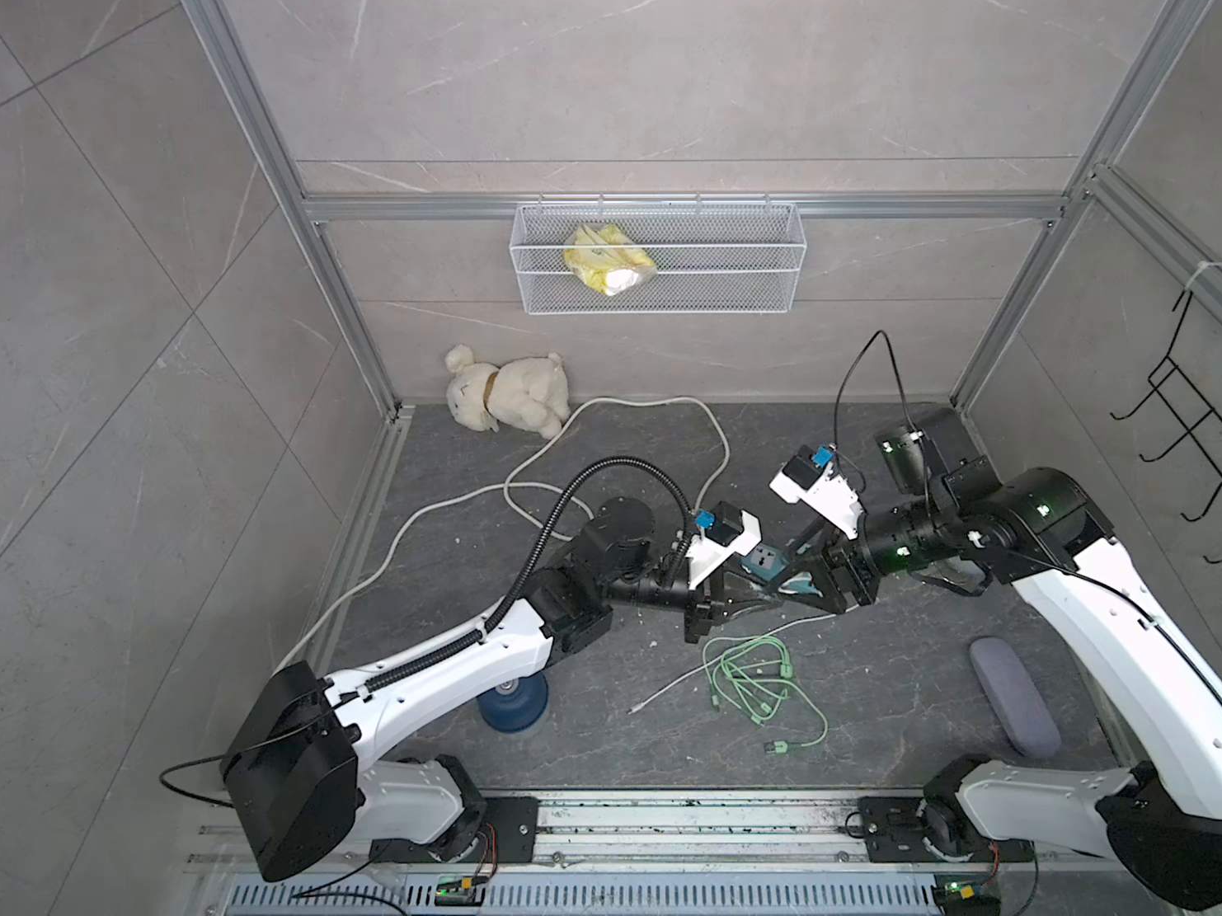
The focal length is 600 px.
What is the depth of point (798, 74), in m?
0.807
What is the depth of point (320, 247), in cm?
97.5
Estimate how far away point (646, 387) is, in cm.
124.0
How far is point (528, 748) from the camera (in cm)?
82.0
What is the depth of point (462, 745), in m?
0.819
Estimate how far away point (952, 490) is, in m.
0.485
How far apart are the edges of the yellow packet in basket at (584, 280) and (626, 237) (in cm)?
10.1
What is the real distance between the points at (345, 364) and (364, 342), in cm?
5.8
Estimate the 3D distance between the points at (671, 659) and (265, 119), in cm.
95.7
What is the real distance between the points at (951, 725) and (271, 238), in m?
1.213
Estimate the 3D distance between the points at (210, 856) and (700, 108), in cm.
116.0
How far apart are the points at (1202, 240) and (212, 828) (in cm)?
145.0
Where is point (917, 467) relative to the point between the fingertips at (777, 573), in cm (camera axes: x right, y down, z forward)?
9.2, -11.5, -12.3
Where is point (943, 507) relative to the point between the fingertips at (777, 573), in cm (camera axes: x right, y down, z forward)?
10.3, -8.3, -14.7
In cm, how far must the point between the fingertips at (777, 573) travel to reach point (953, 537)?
19.8
